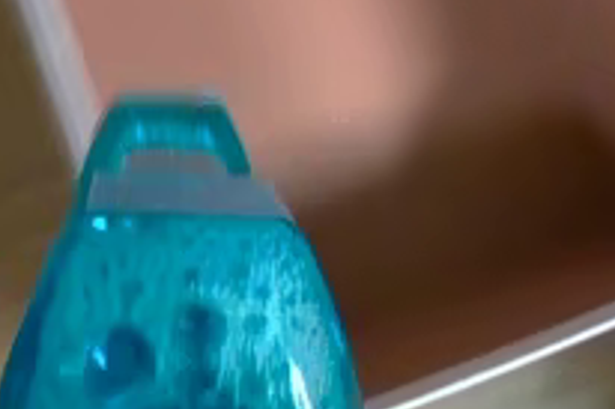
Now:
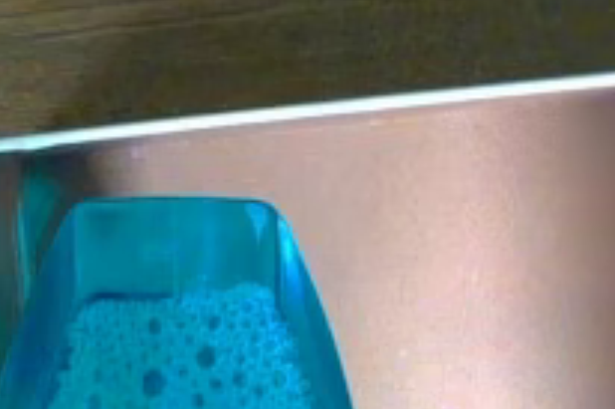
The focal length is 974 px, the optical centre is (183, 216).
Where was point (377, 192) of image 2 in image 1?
out of view
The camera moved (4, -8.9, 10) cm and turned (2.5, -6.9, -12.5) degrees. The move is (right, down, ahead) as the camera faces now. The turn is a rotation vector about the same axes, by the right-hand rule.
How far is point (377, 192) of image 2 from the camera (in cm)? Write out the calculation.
In image 1: out of view, so can't triangulate
Estimated depth ≈ 24.6 cm
